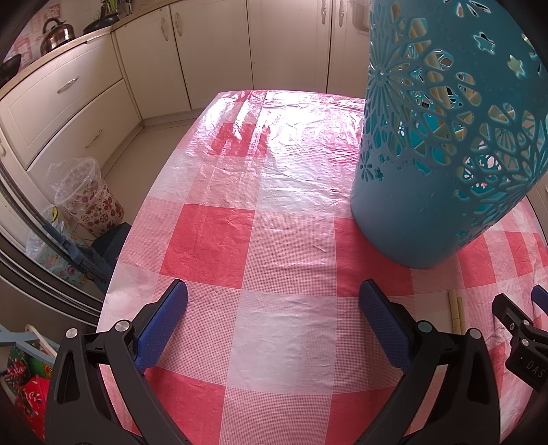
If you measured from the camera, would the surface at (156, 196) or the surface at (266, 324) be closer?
The surface at (266, 324) sits closer.

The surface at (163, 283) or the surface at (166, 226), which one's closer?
It's the surface at (163, 283).

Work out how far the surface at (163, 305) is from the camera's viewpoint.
About 3.2 inches from the camera.

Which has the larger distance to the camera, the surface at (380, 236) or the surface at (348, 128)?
It's the surface at (348, 128).

